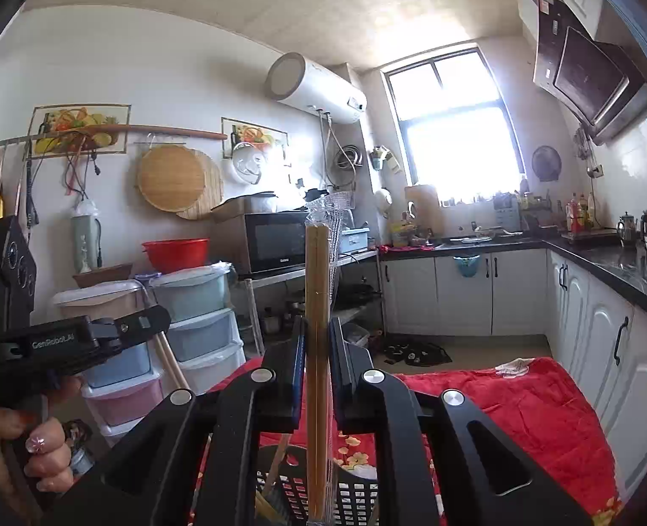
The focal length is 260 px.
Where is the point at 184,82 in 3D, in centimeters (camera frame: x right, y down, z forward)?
(-83.8, -110.1, 113.4)

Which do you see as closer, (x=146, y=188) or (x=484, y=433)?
(x=484, y=433)

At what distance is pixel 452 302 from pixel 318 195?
117.5cm

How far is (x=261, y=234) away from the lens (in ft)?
3.696

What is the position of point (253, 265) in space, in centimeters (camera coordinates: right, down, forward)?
(-29.7, 1.1, 109.1)

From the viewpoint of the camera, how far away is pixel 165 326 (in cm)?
16.0

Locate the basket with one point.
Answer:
(353,496)

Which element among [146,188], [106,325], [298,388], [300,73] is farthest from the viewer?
[300,73]

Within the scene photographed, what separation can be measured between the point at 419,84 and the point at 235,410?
298.8cm

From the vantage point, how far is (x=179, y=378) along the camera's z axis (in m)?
0.155

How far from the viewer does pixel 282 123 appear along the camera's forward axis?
1.787 m

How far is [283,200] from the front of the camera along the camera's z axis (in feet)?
5.722

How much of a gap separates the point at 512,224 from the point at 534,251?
1.780 ft

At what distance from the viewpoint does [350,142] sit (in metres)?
2.193

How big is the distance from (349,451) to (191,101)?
5.673 ft

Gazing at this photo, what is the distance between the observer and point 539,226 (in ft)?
4.852

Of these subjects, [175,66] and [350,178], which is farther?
[350,178]

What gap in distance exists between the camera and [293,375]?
8.3 centimetres
